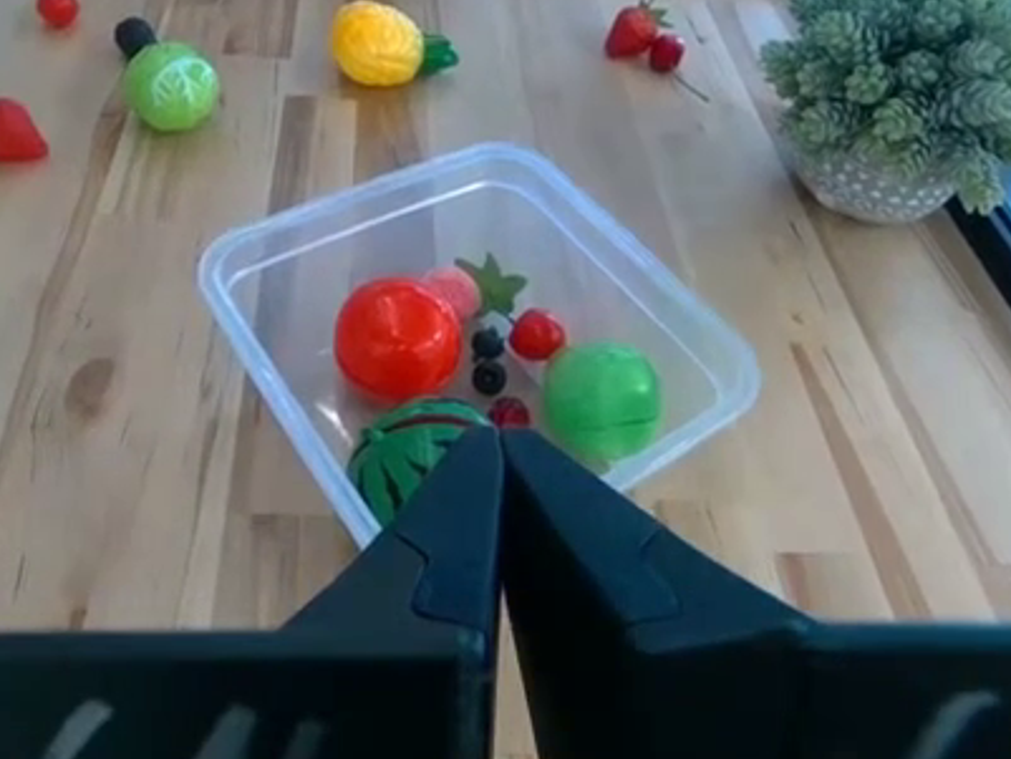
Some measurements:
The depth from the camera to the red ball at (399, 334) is 328 mm.
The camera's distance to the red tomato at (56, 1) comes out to 517 mm.
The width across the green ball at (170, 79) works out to 50 mm.
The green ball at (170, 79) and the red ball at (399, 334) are 220 mm apart.
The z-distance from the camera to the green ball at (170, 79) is 442 mm.
